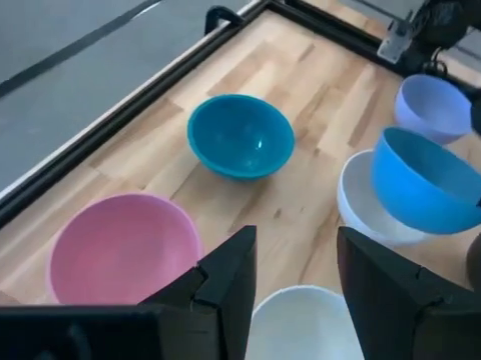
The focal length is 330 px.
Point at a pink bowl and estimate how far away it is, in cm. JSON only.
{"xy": [121, 249], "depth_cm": 40.5}
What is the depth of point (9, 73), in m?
1.71
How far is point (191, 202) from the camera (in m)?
0.49
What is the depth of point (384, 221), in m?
0.52
